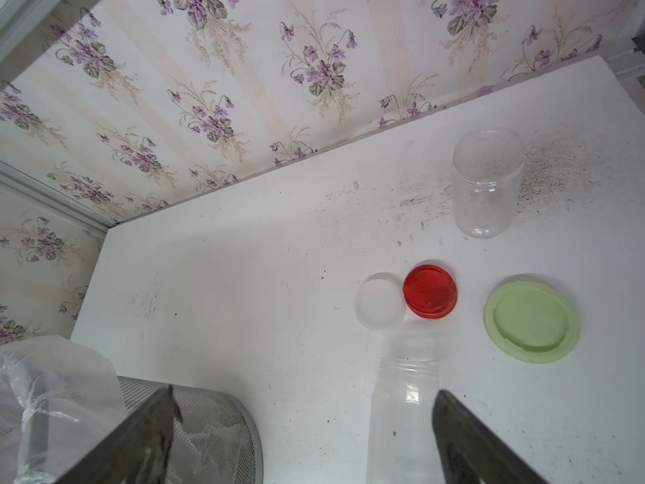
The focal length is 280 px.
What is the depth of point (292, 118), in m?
0.547
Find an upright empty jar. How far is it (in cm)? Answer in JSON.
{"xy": [486, 185], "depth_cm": 27.5}
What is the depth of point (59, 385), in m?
0.208
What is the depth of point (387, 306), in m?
0.377
